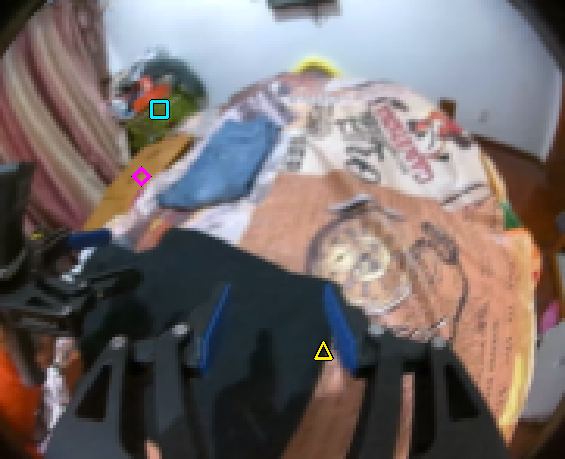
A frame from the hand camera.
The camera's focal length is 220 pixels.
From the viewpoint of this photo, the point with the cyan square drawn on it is 119 cm away.
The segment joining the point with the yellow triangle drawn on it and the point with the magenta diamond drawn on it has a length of 80 cm.
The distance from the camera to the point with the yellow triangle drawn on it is 16 cm.
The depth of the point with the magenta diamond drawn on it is 67 cm.
